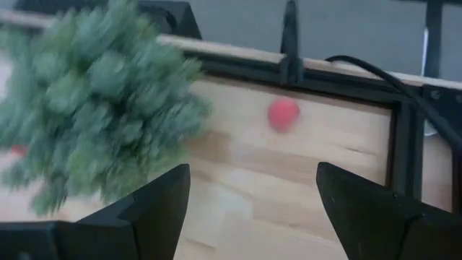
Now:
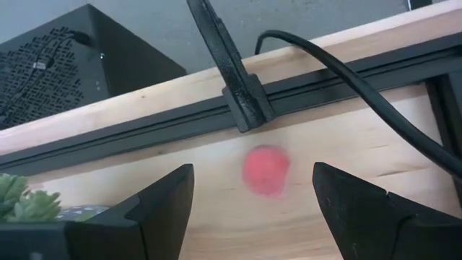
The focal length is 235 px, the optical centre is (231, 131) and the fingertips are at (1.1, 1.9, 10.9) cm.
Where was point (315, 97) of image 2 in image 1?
[330, 85]
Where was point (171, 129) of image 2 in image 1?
[237, 69]
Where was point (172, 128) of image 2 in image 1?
[238, 69]
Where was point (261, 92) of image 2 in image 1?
[301, 70]
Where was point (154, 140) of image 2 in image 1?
[223, 71]
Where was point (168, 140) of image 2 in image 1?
[231, 74]
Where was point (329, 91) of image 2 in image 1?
[340, 86]
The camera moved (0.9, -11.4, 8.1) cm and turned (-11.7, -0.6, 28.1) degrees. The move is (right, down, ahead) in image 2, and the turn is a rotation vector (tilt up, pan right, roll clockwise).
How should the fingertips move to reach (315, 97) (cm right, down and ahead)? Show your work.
Match in image 1: (330, 85)
Lens distortion: small
Without the rotation = (330, 85) rotated by (11.7, 0.6, -28.1) degrees = (293, -13)
Shift in y = -13 - 97 = -110 px
Pixels from centre = -13 - 131 = -144 px
Depth = (focal length · move down - pixels from centre · move ahead) / shift = (235 · (-11.4) - (-144) · 8.1) / (-110) = (-2679 - (-1166.4)) / (-110) = -1512.6 / (-110) = 13.8 cm
Right of the camera = (x - centre x) · depth / focal length = (315 - 231) · 13.8 / 235 = 4.9 cm
Down from the camera = (y - centre y) · depth / focal length = (97 - 131) · 13.8 / 235 = -2.0 cm
Offset = (right, down, depth) - fingertips = (4.9, -2.0, 13.8) - (1.1, 1.9, 10.9) = (3.8, -3.9, 2.9) cm
Is that point where the fingertips would close? no
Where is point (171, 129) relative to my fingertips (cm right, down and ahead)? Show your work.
Match in image 1: (237, 69)
Lens distortion: small
Without the rotation = (237, 69) rotated by (11.7, 0.6, -28.1) degrees = (196, 20)
Shift in y = 20 - 129 = -109 px
Pixels from centre = 20 - 131 = -111 px
Depth = (focal length · move down - pixels from centre · move ahead) / shift = (235 · (-11.4) - (-111) · 8.1) / (-109) = (-2679 - (-899.1)) / (-109) = -1779.9 / (-109) = 16.3 cm
Right of the camera = (x - centre x) · depth / focal length = (171 - 231) · 16.3 / 235 = -4.2 cm
Down from the camera = (y - centre y) · depth / focal length = (129 - 131) · 16.3 / 235 = -0.1 cm
Offset = (right, down, depth) - fingertips = (-4.2, -0.1, 16.3) - (1.1, 1.9, 10.9) = (-5.3, -2.0, 5.4) cm
Is that point where the fingertips would close? no
